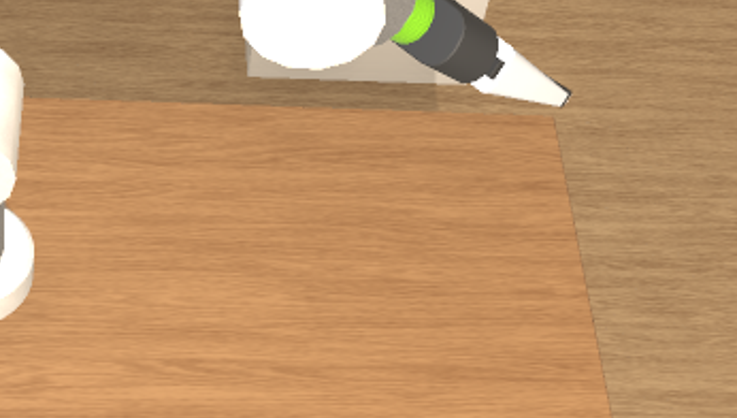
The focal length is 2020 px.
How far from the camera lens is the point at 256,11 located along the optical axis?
1.27m

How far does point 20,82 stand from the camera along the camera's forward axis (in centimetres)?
155.0

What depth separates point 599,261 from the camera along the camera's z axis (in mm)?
2848

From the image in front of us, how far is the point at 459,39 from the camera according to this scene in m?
1.37

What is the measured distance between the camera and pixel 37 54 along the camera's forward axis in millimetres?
2951

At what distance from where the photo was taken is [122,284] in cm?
167.6
